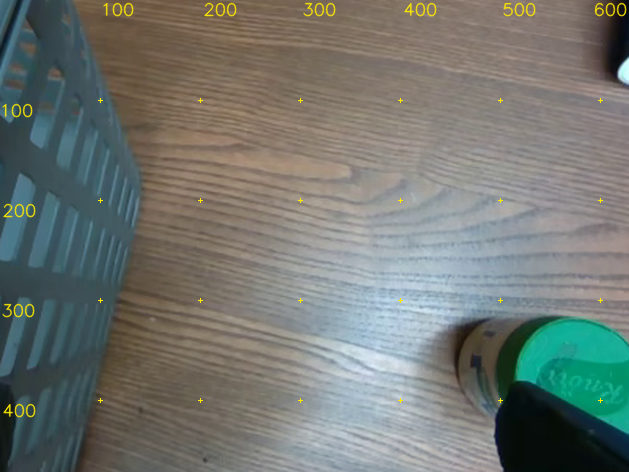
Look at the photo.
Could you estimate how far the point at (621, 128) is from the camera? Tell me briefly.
I'd estimate 39.5 centimeters.
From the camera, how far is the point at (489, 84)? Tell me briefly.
Its depth is about 39.3 centimeters.
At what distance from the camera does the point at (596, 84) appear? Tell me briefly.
The point at (596, 84) sits about 40.0 centimeters away.
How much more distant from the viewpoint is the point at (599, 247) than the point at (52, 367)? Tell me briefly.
I'd say 17.2 centimeters.
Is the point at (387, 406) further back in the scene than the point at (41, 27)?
Yes.
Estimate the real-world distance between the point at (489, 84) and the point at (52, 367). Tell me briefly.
roughly 34.7 centimeters
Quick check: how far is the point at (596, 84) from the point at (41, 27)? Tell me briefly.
About 39.2 centimeters apart.
